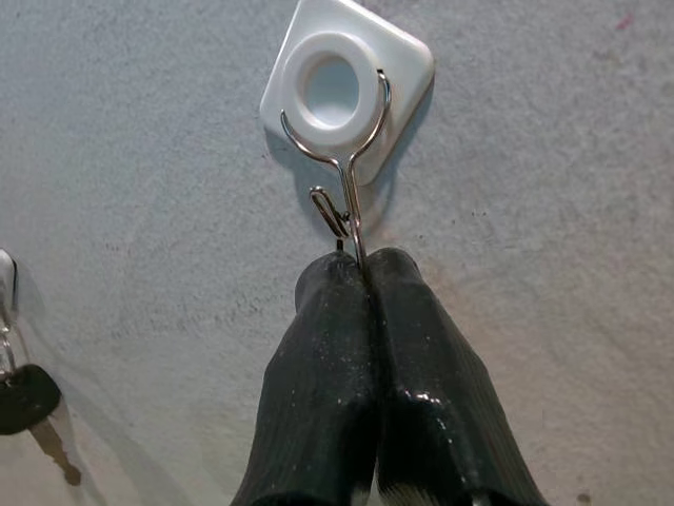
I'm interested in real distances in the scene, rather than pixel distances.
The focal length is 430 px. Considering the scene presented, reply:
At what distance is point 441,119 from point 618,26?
38mm

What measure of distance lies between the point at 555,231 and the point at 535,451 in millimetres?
67

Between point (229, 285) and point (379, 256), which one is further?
point (229, 285)

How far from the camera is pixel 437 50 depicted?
101 mm

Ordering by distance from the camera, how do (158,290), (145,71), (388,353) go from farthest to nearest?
(158,290), (145,71), (388,353)

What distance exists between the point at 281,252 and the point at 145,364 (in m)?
0.11

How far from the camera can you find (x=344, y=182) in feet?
0.38

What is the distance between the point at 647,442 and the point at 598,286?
0.04 m

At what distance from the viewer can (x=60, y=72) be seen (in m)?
0.17

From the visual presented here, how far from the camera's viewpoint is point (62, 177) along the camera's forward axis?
19.4cm

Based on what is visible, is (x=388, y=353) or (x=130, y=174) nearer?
(x=388, y=353)

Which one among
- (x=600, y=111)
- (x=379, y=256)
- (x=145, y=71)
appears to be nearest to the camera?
(x=600, y=111)

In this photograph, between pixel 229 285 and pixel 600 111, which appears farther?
pixel 229 285

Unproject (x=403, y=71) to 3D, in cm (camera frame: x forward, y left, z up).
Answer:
(10.3, -1.6, 4.3)

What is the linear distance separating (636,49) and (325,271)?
0.254 ft

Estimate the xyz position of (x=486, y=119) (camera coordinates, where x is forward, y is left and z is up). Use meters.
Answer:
(0.100, -0.035, 0.030)

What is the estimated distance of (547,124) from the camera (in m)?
0.10

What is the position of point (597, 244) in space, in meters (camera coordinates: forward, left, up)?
(0.098, -0.060, 0.001)

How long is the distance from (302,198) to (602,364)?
0.09 meters

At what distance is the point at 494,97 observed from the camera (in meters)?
0.10

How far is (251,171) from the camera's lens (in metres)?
0.14

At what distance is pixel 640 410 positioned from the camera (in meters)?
0.10

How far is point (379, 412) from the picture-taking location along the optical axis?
0.196 feet
